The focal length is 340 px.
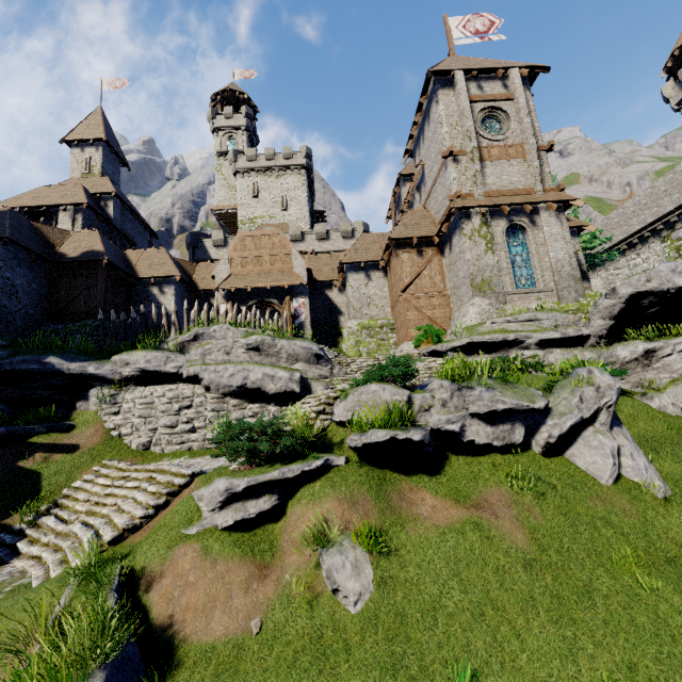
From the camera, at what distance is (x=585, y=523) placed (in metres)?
7.14

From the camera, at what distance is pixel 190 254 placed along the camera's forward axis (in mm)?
39719

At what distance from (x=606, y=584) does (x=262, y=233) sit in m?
24.5

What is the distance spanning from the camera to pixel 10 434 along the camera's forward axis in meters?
12.3

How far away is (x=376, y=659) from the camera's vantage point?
209 inches

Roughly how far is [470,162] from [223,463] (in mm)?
19733

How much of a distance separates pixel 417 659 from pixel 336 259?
2635cm

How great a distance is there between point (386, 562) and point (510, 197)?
19.3 m

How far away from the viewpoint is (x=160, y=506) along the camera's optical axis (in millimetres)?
8281

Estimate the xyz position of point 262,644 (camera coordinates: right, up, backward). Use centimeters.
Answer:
(-131, -508, -571)

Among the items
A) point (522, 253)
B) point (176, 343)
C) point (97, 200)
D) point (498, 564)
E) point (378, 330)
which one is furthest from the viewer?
point (97, 200)

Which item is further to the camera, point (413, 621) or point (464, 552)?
point (464, 552)

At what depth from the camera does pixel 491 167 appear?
19438 mm

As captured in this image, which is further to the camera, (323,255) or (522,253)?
(323,255)

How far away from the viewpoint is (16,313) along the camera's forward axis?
18.0 metres

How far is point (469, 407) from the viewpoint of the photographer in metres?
8.86

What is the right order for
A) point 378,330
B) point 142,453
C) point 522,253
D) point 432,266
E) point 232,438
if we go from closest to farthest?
point 232,438 < point 142,453 < point 522,253 < point 432,266 < point 378,330

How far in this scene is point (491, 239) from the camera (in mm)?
18281

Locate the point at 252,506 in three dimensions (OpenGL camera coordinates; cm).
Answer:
(-191, -356, -733)

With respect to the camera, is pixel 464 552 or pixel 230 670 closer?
pixel 230 670

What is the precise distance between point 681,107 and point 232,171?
5852 cm

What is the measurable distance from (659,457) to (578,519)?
4192 millimetres

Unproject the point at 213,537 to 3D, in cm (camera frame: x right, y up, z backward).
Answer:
(-265, -410, -711)
